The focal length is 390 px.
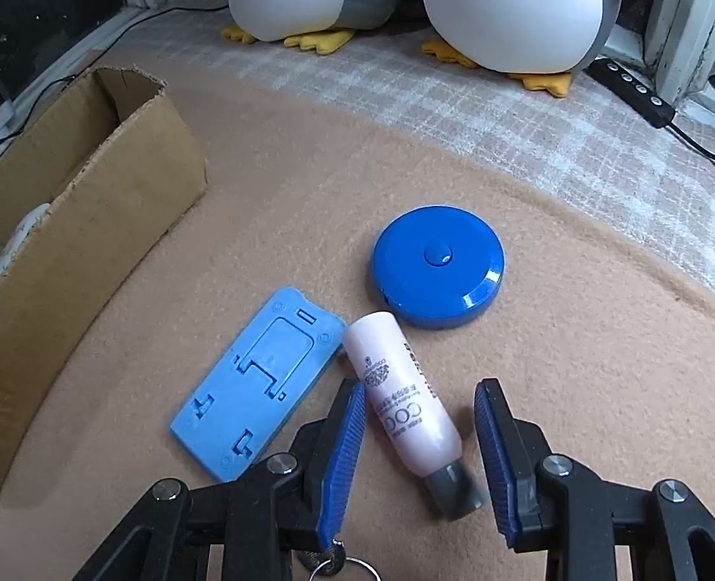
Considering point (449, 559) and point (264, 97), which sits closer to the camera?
point (449, 559)

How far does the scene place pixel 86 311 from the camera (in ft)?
0.54

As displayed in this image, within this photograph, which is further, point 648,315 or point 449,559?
point 648,315

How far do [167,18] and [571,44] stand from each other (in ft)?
1.77

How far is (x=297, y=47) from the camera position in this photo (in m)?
0.27

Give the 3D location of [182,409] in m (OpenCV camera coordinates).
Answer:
(-0.069, 0.045, 0.138)

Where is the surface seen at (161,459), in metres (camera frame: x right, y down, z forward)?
(-0.084, 0.068, 0.138)

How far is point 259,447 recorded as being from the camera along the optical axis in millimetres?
126

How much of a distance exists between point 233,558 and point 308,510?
0.02 m

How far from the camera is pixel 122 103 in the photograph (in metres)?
0.22

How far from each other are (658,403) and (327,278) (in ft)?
0.47

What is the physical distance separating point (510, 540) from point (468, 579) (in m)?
0.06

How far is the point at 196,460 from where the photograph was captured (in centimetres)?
13.6

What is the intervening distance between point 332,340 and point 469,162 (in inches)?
4.24

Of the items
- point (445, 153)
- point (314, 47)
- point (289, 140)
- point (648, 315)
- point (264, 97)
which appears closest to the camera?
point (648, 315)

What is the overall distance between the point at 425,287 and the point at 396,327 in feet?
0.07

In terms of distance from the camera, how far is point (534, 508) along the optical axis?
6.4cm

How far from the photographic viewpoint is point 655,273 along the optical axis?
5.29 inches

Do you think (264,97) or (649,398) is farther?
(264,97)

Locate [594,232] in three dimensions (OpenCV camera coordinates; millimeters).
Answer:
(103, -26, 148)

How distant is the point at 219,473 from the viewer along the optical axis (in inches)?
4.83

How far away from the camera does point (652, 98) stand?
0.18m

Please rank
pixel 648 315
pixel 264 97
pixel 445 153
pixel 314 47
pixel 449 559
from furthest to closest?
pixel 314 47 > pixel 264 97 > pixel 445 153 > pixel 648 315 > pixel 449 559
